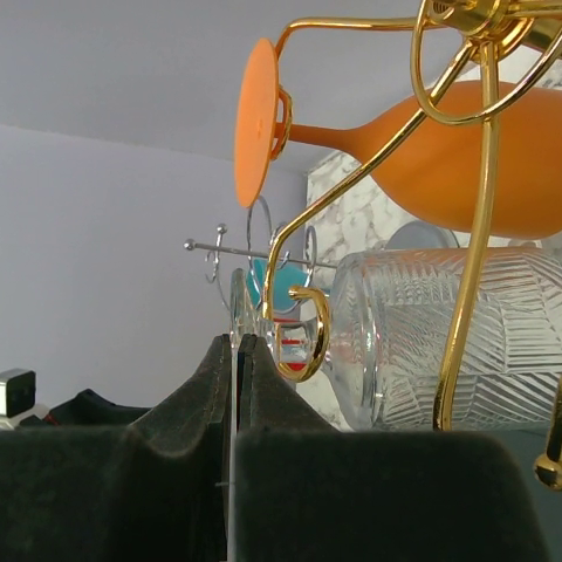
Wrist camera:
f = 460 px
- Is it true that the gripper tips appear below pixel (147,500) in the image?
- no
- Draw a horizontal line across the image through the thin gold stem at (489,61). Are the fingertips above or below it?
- below
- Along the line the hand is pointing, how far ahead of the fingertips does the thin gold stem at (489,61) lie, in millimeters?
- 31 millimeters
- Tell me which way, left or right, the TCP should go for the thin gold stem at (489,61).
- right
